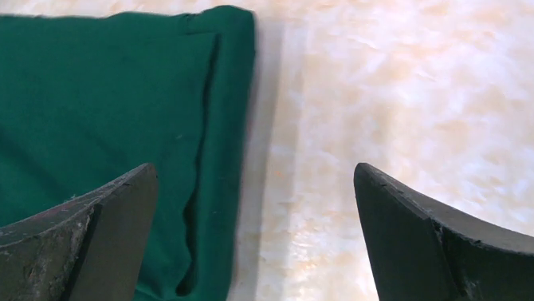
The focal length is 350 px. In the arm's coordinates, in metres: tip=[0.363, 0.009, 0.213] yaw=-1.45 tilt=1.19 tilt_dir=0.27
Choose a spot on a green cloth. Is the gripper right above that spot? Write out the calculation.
Green cloth: at (111, 93)
Spot straight below the gripper: (329, 201)
Gap right in the picture ≈ -0.219 m
Gap up in the picture ≈ 0.112 m
Picture right, in the arm's axes = (cos(yaw), sin(yaw)) = (cos(-1.45), sin(-1.45)) = (0.121, -0.993)
Picture up, in the arm's axes = (-sin(yaw), cos(yaw)) = (0.993, 0.121)
Move = gap right × picture right + gap up × picture up = -0.219 × (0.121, -0.993) + 0.112 × (0.993, 0.121) = (0.085, 0.231) m
Target = tip + move = (0.363, 0.009) + (0.085, 0.231) = (0.448, 0.240) m
Length of the move = √(0.085² + 0.231²) = 0.246 m
Lined up (within 0.02 m)? 0.246 ≥ 0.02, so no
